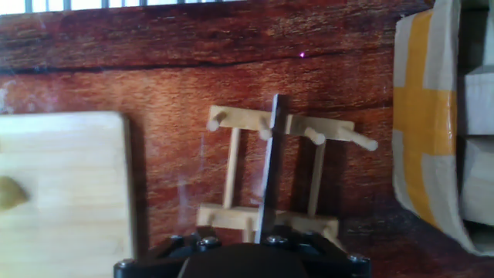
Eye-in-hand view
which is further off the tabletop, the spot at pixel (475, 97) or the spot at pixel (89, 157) spot at pixel (475, 97)
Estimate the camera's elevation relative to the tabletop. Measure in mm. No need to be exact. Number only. 387
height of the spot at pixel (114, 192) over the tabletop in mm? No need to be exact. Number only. 17
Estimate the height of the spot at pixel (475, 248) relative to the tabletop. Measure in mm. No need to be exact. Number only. 137
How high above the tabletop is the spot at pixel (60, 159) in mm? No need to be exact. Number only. 17
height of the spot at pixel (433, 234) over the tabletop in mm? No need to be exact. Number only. 0
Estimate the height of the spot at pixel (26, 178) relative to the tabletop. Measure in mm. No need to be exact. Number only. 17
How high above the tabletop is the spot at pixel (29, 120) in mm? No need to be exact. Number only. 16
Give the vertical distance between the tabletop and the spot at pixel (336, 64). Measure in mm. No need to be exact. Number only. 0
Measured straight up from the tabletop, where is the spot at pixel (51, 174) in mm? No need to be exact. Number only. 17
